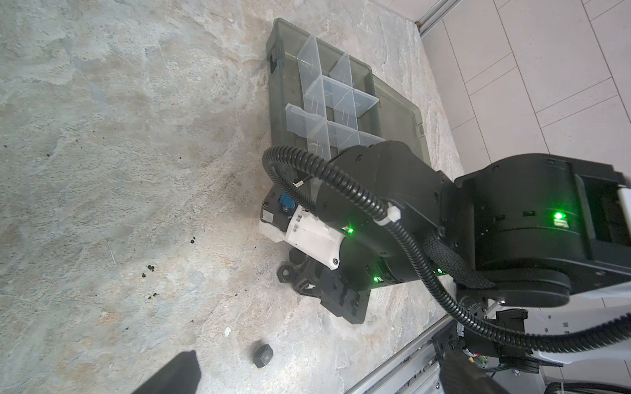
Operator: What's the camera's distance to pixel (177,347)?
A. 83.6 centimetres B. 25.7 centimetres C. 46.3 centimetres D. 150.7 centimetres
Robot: B
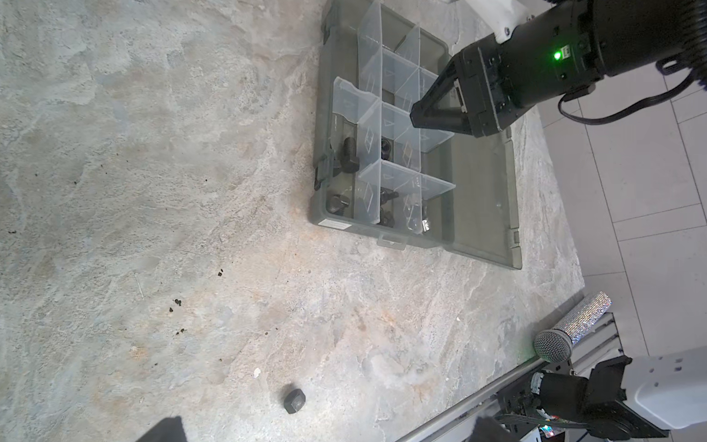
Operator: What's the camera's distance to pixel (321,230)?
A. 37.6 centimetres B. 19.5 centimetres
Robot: A
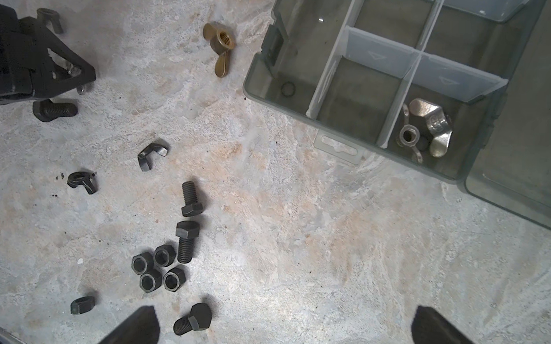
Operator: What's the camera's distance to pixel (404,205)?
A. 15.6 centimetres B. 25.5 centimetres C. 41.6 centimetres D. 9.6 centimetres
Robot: B
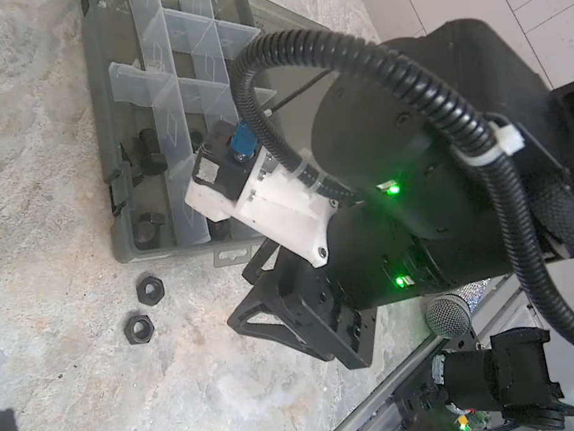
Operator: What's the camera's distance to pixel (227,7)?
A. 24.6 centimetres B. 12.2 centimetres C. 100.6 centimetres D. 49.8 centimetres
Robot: D
